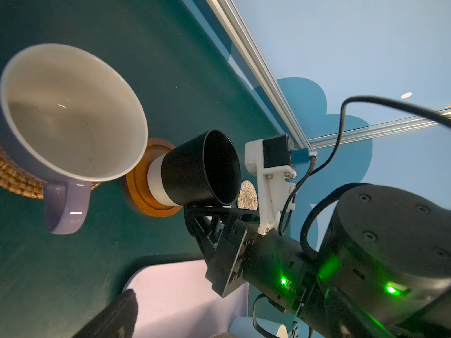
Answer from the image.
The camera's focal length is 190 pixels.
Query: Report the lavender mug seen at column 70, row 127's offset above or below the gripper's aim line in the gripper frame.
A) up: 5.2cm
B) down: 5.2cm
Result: A)
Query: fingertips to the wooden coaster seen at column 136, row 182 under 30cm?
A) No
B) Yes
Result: B)
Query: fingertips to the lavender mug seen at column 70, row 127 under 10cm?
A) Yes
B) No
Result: B)
